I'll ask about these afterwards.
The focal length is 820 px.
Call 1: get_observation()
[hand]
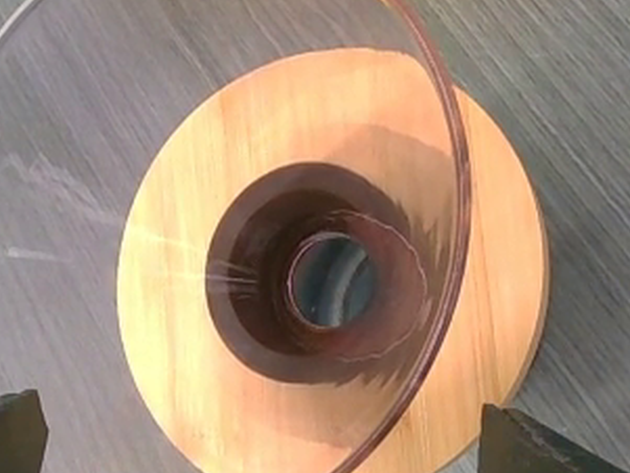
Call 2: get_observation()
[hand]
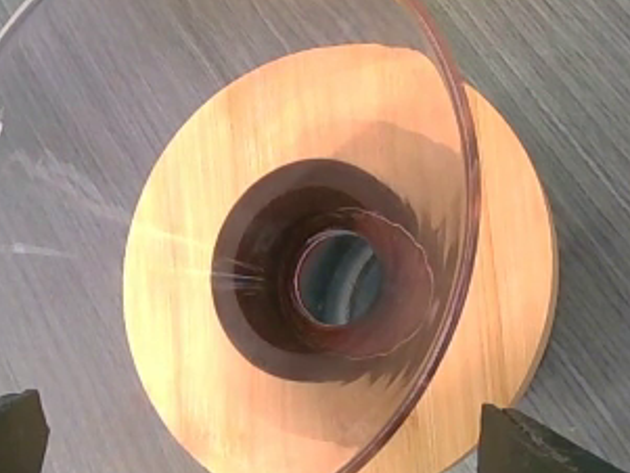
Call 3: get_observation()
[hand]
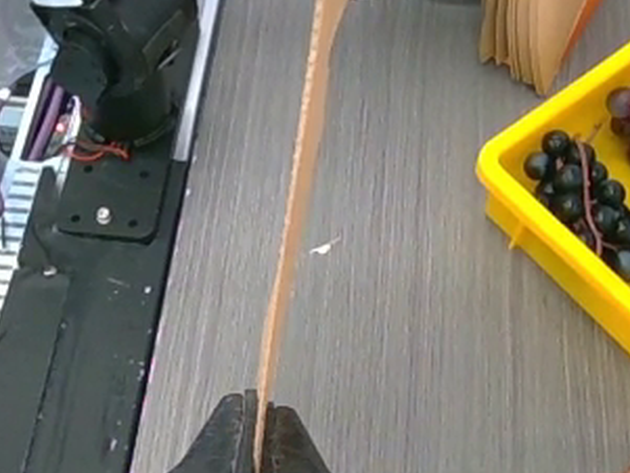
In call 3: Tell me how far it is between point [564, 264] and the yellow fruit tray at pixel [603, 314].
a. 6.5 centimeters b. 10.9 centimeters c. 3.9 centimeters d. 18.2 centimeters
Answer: c. 3.9 centimeters
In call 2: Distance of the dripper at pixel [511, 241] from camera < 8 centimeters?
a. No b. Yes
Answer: a. No
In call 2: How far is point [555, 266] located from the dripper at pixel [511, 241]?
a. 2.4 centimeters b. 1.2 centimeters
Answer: b. 1.2 centimeters
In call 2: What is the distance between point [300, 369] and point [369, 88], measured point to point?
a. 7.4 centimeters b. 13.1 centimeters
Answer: a. 7.4 centimeters
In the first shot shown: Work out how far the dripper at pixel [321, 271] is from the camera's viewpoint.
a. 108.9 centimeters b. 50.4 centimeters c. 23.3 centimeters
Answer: c. 23.3 centimeters
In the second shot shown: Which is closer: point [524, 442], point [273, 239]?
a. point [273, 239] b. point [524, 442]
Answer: b. point [524, 442]
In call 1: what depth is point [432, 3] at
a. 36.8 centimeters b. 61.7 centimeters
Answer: a. 36.8 centimeters
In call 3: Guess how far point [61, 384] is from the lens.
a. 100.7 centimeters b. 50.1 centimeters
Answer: b. 50.1 centimeters
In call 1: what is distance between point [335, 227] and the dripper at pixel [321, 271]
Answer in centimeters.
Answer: 1.5 centimeters.
